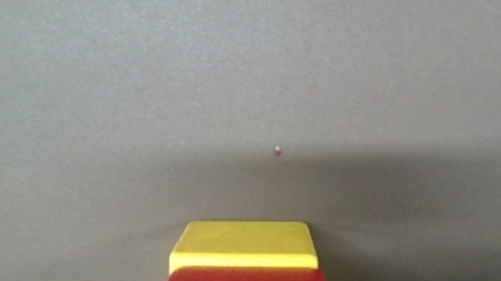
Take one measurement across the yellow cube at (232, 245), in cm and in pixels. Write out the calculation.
Actual size ≈ 4.8 cm
Opposite edges: (174, 247), (313, 243)
Size in pixels = √((313 − 174)² + (247 − 243)²) = 139 px
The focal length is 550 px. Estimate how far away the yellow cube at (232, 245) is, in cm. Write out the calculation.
Depth = focal length × actual size / size in pixels = 550 × 4.8 / 139 = 19.0 cm
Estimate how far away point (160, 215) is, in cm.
22.1
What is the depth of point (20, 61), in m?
0.211
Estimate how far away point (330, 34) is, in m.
0.210
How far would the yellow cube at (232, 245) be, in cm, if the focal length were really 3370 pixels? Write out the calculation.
Depth = focal length × actual size / size in pixels = 3370 × 4.8 / 139 = 116.4 cm
